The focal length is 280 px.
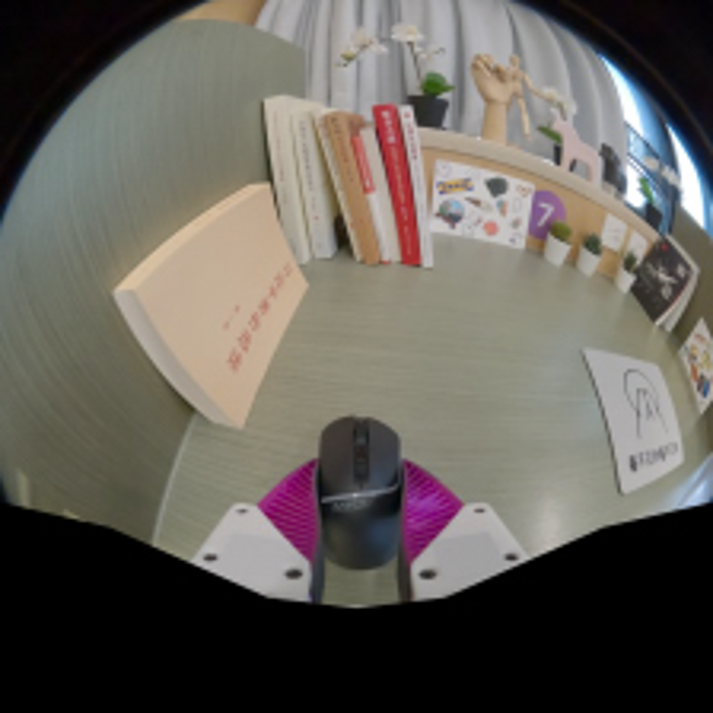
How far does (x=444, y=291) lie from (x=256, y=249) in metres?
0.238

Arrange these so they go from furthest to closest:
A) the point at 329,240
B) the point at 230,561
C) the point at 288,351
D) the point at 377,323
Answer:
the point at 329,240 → the point at 377,323 → the point at 288,351 → the point at 230,561

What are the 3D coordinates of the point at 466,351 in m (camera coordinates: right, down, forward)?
(0.114, -0.004, 0.276)

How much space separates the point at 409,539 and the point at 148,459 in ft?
0.642

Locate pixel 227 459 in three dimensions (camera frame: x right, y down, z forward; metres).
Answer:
(-0.106, 0.085, 0.199)

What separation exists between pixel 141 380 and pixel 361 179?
12.73 inches

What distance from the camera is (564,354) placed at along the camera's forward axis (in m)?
0.272

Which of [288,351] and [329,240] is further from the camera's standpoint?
[329,240]

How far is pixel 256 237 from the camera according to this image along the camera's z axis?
24.6 cm

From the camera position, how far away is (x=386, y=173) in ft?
0.969

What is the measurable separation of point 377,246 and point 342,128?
0.176m

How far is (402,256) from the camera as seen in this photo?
1.247ft

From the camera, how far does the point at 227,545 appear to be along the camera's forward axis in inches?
2.71

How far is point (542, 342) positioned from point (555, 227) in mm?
313

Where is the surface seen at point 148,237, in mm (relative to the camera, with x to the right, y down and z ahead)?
(-145, -82, 138)

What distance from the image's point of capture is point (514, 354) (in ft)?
0.895

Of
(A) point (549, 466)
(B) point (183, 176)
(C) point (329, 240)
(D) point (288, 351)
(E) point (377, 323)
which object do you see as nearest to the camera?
(B) point (183, 176)

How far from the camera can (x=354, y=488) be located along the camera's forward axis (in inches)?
4.48

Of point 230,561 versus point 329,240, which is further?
point 329,240

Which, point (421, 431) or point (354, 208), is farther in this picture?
point (354, 208)

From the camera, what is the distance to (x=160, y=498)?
0.164 metres

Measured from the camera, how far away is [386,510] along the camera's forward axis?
0.116 meters

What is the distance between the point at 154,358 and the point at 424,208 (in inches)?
13.69
